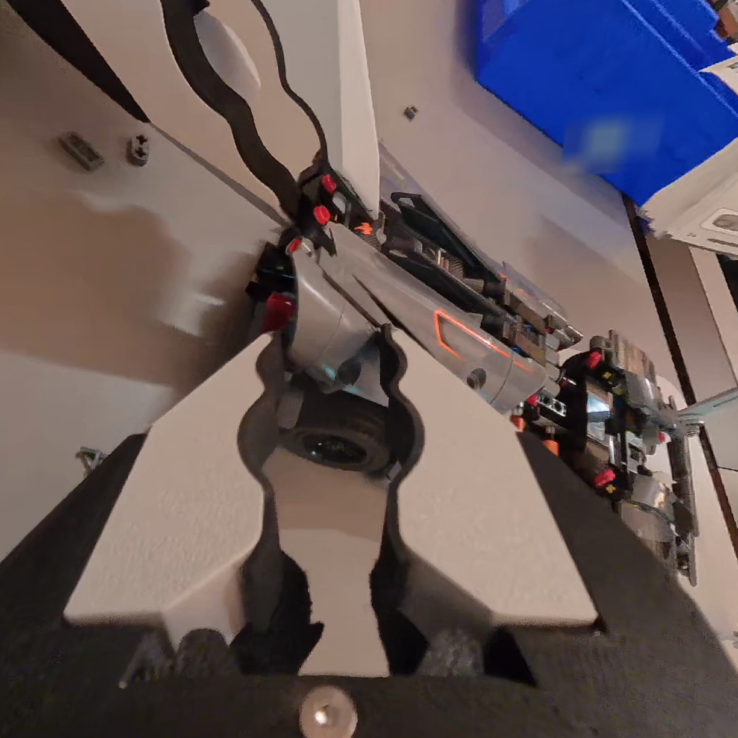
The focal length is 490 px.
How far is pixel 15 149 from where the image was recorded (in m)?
0.185

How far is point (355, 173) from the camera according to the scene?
15.1 centimetres

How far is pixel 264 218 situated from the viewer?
9.62 inches

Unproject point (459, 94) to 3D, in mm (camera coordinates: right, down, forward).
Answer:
(70, -220, 403)

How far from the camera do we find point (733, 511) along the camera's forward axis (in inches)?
15.67

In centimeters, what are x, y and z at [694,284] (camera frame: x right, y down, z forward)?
(32.8, -8.5, 52.8)

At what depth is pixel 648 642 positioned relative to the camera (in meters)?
0.062

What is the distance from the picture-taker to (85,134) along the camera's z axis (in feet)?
0.669

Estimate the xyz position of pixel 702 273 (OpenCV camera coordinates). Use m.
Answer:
(0.353, -0.101, 0.554)

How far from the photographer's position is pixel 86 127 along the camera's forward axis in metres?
0.205

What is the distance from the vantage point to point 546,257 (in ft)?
1.261

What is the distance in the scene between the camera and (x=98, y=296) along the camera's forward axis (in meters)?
0.182
